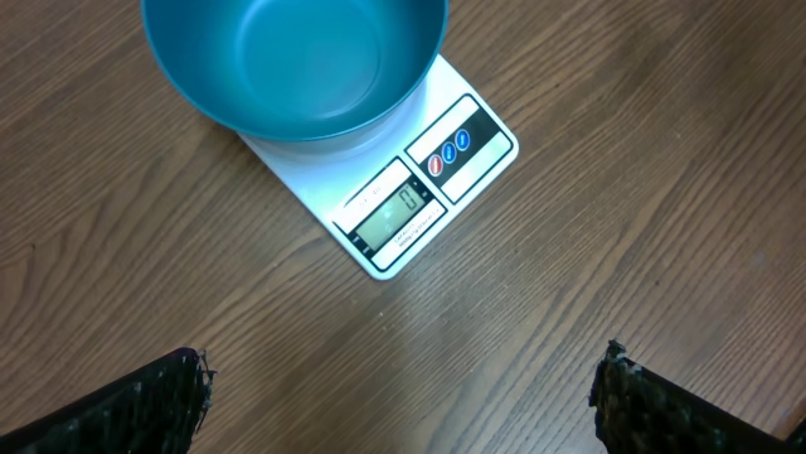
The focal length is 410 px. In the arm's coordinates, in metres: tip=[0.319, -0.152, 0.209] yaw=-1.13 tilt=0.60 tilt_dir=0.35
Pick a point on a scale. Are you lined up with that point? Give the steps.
Scale: pixel (433, 189)
Spot straight below the gripper: (386, 311)
Offset right in the image ≈ 0.033 m
Offset up in the image ≈ 0.089 m
Image right, in the arm's axes = (cos(yaw), sin(yaw)) = (cos(-1.13), sin(-1.13)) = (0.427, -0.904)
Image up, in the arm's axes = (-sin(yaw), cos(yaw)) = (0.904, 0.427)
Move = offset right * image right + offset up * image up = 0.033 * (0.427, -0.904) + 0.089 * (0.904, 0.427) = (0.095, 0.008) m
New position = tip + move = (0.319, -0.152) + (0.095, 0.008) = (0.414, -0.144) m
Length of the move = sqrt(0.095^2 + 0.008^2) = 0.095 m
Lined up (within 0.02 m)? 0.095 >= 0.02, so no
